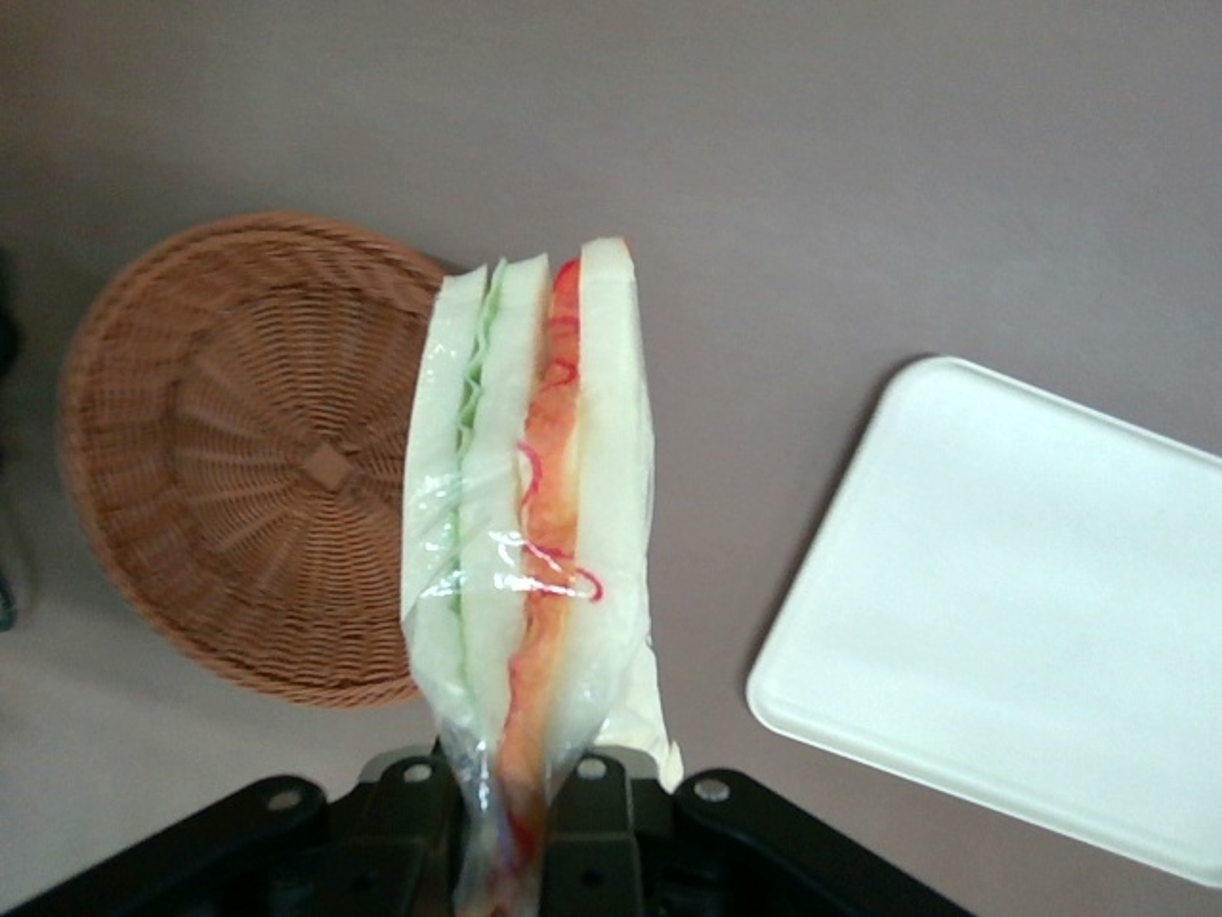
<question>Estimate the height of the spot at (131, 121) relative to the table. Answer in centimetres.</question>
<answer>It's 0.0 centimeters up.</answer>
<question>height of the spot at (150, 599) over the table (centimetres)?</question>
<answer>It's 5.2 centimeters up.</answer>
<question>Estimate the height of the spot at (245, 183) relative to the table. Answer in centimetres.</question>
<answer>It's 0.0 centimeters up.</answer>
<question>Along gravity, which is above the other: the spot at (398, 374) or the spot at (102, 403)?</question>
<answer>It's the spot at (102, 403).</answer>
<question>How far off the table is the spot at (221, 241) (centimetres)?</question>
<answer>Its height is 5.7 centimeters.</answer>
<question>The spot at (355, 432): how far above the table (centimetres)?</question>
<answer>Its height is 1.6 centimeters.</answer>
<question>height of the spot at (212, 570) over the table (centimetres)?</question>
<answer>It's 2.0 centimeters up.</answer>
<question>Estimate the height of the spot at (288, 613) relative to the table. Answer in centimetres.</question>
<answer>Its height is 1.5 centimeters.</answer>
